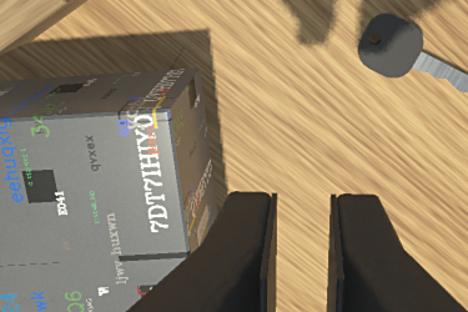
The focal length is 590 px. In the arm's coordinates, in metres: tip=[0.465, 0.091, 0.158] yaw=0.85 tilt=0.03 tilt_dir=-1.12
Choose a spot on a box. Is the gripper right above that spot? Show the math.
Box: pixel (70, 216)
Where the gripper would land: (309, 96)
Error right in the picture ≈ -0.064 m
Error up in the picture ≈ -0.023 m
Picture right, in the arm's axes = (cos(yaw), sin(yaw)) = (cos(0.85), sin(0.85)) = (0.660, 0.751)
Picture up, in the arm's axes = (-sin(yaw), cos(yaw)) = (-0.751, 0.660)
Move = error right · picture right + error up · picture up = -0.064 · (0.660, 0.751) + (-0.023) · (-0.751, 0.660) = (-0.025, -0.063) m
New position = tip + move = (0.465, 0.091) + (-0.025, -0.063) = (0.440, 0.028) m
Length of the move = √((-0.025)² + (-0.063)²) = 0.068 m
Lined up (within 0.02 m)? 0.068 ≥ 0.02, so no
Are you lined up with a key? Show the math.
Key: pixel (409, 55)
Where the gripper would land: (309, 96)
Error right in the picture ≈ 0.032 m
Error up in the picture ≈ 0.015 m
Picture right, in the arm's axes = (cos(yaw), sin(yaw)) = (cos(0.85), sin(0.85)) = (0.660, 0.751)
Picture up, in the arm's axes = (-sin(yaw), cos(yaw)) = (-0.751, 0.660)
Move = error right · picture right + error up · picture up = 0.032 · (0.660, 0.751) + 0.015 · (-0.751, 0.660) = (0.010, 0.034) m
New position = tip + move = (0.465, 0.091) + (0.010, 0.034) = (0.475, 0.125) m
Length of the move = √(0.010² + 0.034²) = 0.035 m
Lined up (within 0.02 m)? 0.035 ≥ 0.02, so no
